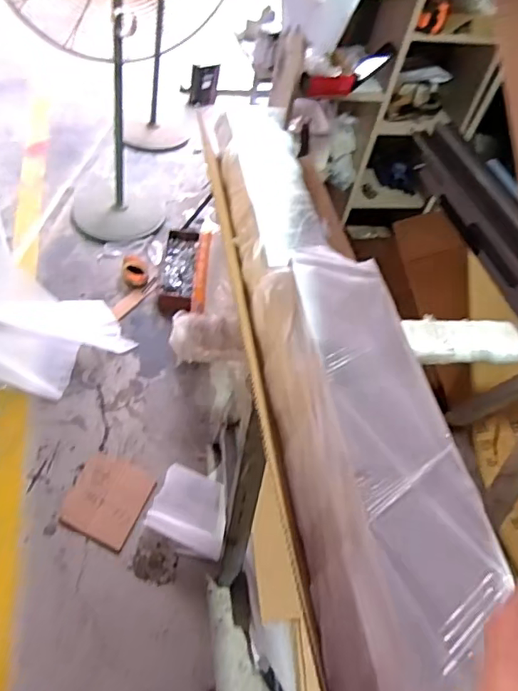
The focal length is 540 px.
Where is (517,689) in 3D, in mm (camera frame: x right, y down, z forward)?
(159, 212, 390)

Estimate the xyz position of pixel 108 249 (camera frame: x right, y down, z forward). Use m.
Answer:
(-0.676, -0.435, 2.354)

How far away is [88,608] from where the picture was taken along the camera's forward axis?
1476 millimetres

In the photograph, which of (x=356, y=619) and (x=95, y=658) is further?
(x=95, y=658)

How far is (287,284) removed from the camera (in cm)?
87.4

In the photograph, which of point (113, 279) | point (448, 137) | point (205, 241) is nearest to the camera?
point (448, 137)

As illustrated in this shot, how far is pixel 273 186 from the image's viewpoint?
1.113 meters

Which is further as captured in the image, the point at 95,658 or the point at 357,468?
the point at 95,658

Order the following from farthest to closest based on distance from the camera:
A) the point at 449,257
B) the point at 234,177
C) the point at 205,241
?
the point at 205,241
the point at 449,257
the point at 234,177

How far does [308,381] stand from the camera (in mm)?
778

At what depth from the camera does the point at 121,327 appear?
81.61 inches

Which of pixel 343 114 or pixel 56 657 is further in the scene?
pixel 343 114

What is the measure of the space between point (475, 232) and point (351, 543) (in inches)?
31.57

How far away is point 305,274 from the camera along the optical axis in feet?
2.867

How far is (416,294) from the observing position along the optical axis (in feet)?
5.652

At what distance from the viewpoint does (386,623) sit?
59.1cm

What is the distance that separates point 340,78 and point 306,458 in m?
1.295

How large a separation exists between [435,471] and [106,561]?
1.152 meters

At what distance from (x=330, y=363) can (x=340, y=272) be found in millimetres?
200

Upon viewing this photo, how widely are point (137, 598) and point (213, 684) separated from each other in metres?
0.272

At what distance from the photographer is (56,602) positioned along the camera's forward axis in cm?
145.2

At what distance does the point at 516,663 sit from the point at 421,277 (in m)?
1.424

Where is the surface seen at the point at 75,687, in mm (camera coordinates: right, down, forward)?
(-449, 812, 1382)
